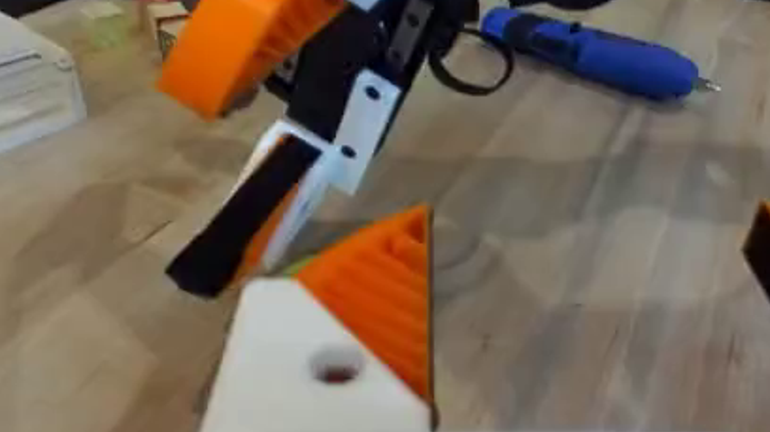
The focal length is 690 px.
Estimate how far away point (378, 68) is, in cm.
29.0
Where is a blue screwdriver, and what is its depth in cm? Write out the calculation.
Location: (642, 68)
Opposite edges: (482, 27), (718, 89)
Span in the image = sqrt((718 - 482)^2 + (89 - 27)^2) = 244 px
Physical span ≈ 23.1 cm
Distance = focal length * physical span / span in the image = 690 * 23.1 / 244 = 65.3 cm
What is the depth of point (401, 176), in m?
0.49
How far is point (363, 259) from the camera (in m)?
0.15
